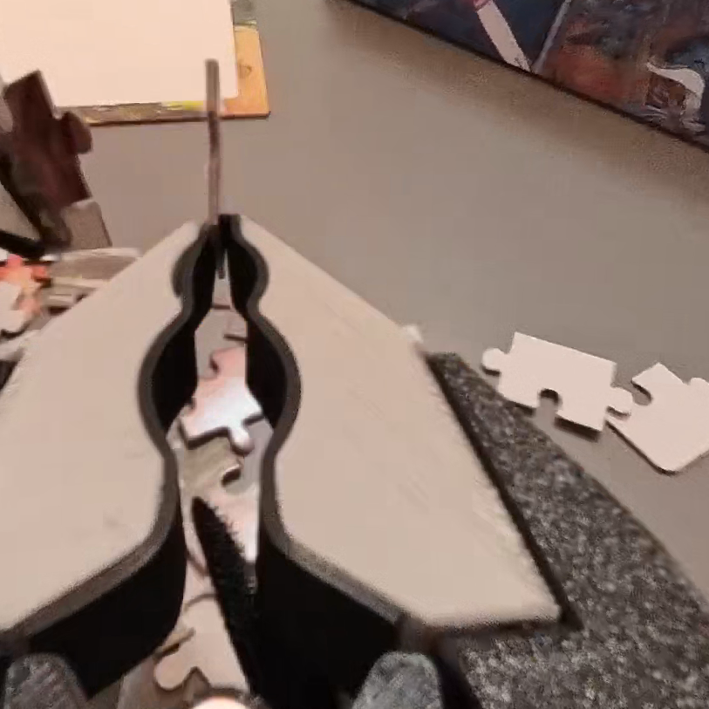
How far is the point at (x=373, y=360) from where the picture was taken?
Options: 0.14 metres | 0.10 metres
0.10 metres
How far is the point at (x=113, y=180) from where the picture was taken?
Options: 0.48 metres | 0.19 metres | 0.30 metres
0.30 metres
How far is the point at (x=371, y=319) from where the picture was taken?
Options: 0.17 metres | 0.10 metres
0.10 metres
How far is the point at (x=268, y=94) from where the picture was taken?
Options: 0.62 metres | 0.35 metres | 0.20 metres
0.35 metres
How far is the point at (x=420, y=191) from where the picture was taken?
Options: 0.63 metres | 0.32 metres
0.32 metres
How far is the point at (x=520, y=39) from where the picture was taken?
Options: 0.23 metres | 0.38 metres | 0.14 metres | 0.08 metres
0.38 metres
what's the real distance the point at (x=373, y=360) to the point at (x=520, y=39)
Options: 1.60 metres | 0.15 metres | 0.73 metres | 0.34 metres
0.34 metres
